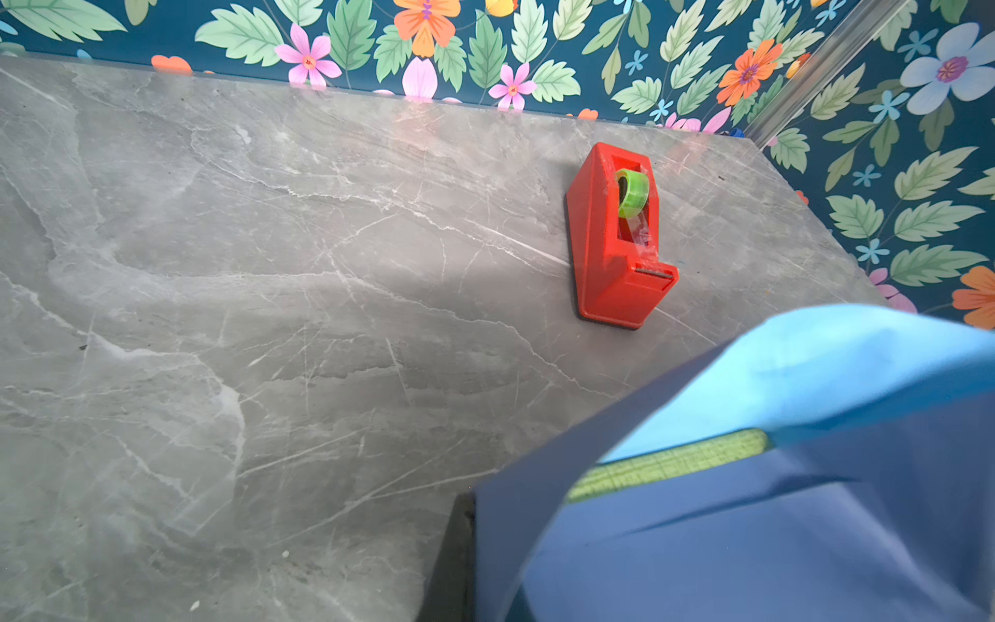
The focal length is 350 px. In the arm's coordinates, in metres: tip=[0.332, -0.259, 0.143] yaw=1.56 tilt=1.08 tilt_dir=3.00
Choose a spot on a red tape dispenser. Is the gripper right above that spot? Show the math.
Red tape dispenser: pixel (614, 253)
Spot straight below the gripper: (417, 544)
Gap right in the picture ≈ 0.139 m
Gap up in the picture ≈ 0.190 m
Picture right, in the arm's axes = (cos(yaw), sin(yaw)) = (cos(1.56), sin(1.56)) = (0.011, 1.000)
Picture up, in the arm's axes = (-sin(yaw), cos(yaw)) = (-1.000, 0.011)
Move = gap right × picture right + gap up × picture up = 0.139 × (0.011, 1.000) + 0.190 × (-1.000, 0.011) = (-0.188, 0.141) m
New position = tip + move = (0.332, -0.259) + (-0.188, 0.141) = (0.144, -0.118) m
Length of the move = √((-0.188)² + 0.141²) = 0.235 m
Lined up (within 0.02 m)? 0.235 ≥ 0.02, so no
